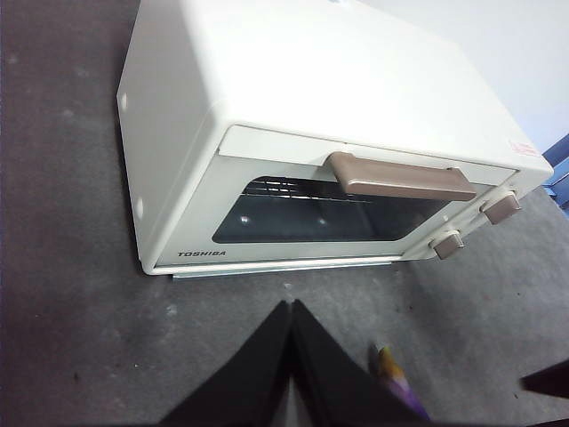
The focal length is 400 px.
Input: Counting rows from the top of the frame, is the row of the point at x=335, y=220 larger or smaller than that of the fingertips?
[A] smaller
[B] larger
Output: [A]
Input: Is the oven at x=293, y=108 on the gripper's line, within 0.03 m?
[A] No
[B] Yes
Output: [A]
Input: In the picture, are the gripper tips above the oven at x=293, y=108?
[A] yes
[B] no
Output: [B]
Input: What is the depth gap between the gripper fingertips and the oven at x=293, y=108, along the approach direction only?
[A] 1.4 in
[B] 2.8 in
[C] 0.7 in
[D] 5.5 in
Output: [D]
